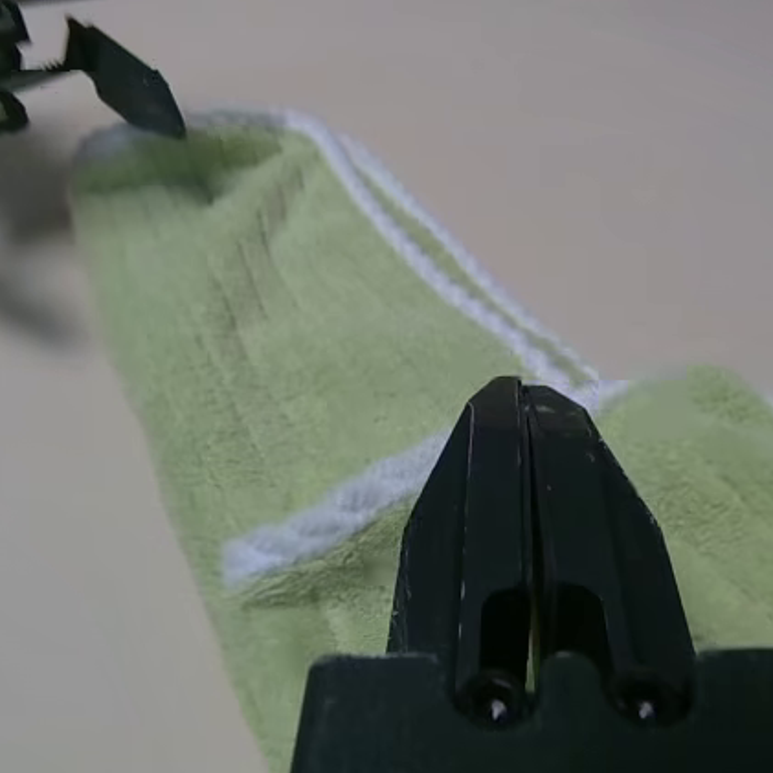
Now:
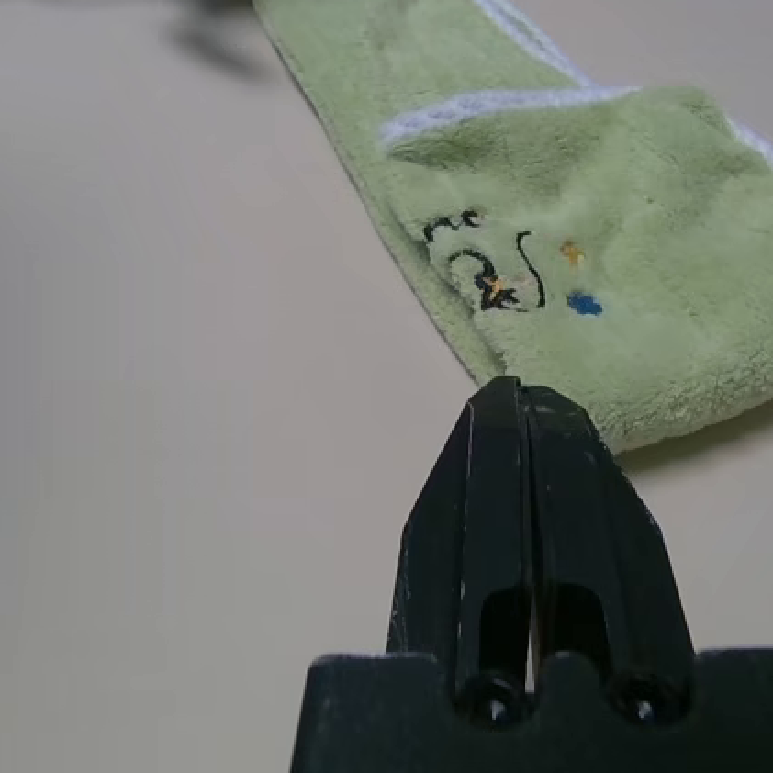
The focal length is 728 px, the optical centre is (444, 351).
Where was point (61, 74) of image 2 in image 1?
out of view
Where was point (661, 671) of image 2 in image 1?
on the gripper
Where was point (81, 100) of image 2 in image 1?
out of view
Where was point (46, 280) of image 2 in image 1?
out of view
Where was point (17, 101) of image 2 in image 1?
out of view
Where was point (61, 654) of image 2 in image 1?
out of view
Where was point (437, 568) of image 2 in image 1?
on the gripper
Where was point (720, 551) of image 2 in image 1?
out of view
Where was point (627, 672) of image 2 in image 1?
on the gripper
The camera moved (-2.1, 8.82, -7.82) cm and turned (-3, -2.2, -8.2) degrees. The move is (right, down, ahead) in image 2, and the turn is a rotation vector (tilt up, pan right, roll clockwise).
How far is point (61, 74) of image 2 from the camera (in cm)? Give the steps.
Match in image 1: out of view, so can't triangulate
Depth ≈ 29.2 cm
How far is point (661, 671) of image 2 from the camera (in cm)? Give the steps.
Match in image 1: it moves with the camera, so can't triangulate
Depth ≈ 6.8 cm
